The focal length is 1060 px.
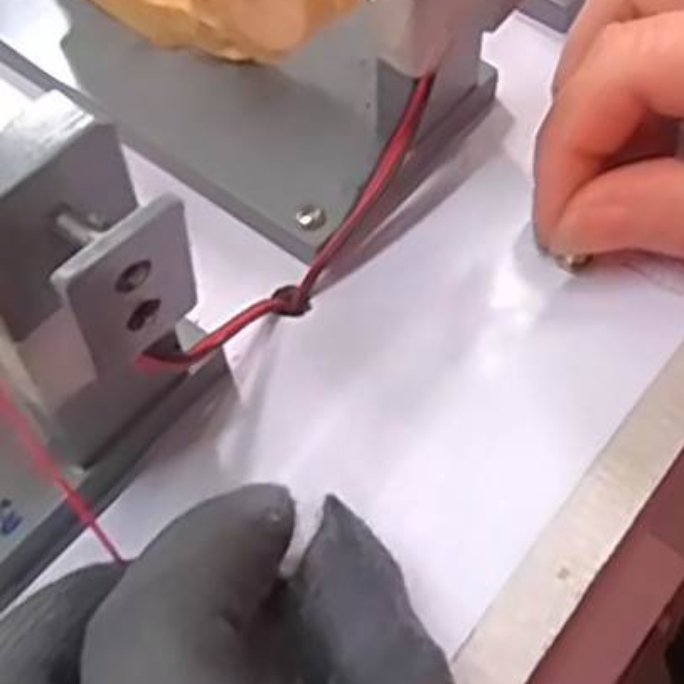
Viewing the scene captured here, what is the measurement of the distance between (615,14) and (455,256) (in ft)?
0.208

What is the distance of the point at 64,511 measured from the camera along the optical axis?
0.203 m

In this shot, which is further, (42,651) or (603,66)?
(603,66)

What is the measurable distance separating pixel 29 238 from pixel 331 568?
0.242 feet

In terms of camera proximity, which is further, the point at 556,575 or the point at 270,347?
the point at 270,347

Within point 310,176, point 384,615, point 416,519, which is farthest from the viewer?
point 310,176

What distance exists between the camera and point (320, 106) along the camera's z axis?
25.1 centimetres

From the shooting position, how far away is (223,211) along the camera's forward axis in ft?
0.805

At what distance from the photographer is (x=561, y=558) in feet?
0.658

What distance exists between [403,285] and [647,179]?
0.188ft

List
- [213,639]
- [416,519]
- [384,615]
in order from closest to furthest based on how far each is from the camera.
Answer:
[213,639]
[384,615]
[416,519]

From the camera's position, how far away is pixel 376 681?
0.559ft

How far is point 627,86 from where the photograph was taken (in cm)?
21.0

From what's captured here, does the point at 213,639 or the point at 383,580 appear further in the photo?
the point at 383,580

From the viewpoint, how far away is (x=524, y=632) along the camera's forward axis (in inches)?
7.64

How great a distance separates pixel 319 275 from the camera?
0.235 meters

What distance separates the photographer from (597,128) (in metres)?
0.216

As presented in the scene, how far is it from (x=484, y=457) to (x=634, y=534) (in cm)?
7.9

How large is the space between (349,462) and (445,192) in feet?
0.234

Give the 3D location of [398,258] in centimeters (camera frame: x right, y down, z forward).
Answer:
(1.3, -1.9, 23.6)

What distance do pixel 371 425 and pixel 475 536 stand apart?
0.031 metres

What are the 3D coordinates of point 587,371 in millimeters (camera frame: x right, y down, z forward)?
(52, 6, 223)

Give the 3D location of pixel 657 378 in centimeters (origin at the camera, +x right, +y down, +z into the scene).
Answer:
(6.7, 0.8, 21.9)
